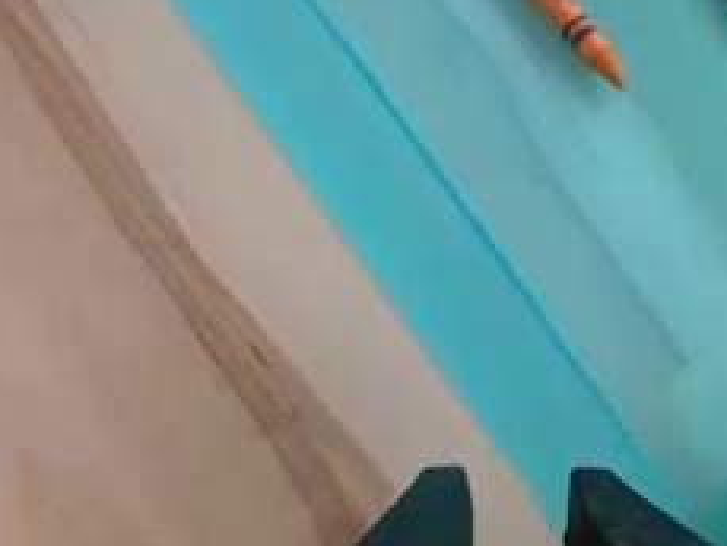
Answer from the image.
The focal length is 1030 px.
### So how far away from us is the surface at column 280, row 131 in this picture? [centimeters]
26.0 centimeters

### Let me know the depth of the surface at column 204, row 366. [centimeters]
24.4 centimeters

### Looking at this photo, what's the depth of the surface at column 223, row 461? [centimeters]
23.8 centimeters

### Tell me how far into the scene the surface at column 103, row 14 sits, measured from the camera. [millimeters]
265 millimeters

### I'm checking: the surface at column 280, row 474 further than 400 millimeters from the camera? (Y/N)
N

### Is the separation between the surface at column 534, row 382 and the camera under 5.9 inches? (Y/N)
N

